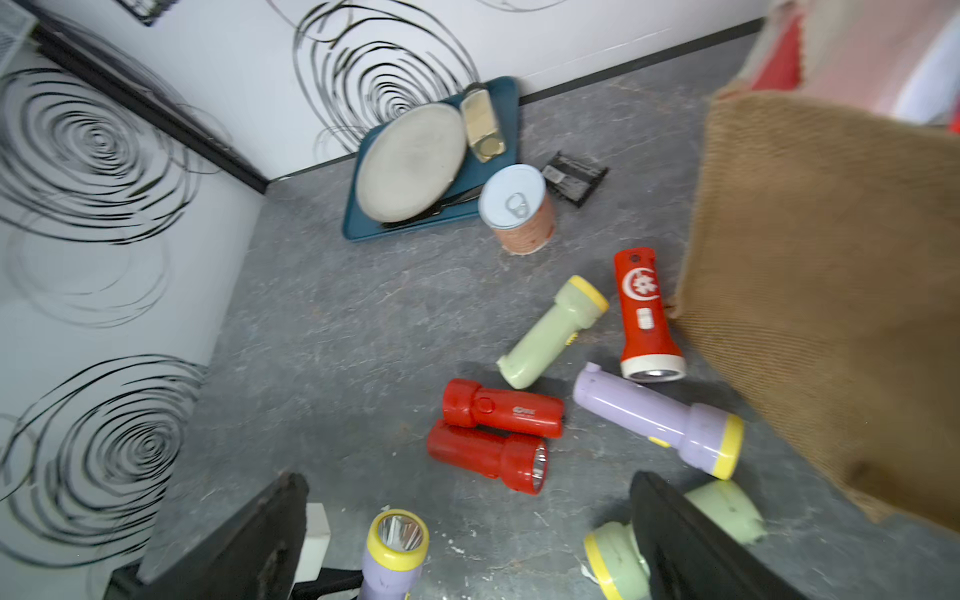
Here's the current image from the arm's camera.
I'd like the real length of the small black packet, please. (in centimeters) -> Approx. 6.6 cm.
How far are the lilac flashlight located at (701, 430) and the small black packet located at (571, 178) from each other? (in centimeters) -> Approx. 27.4 cm.
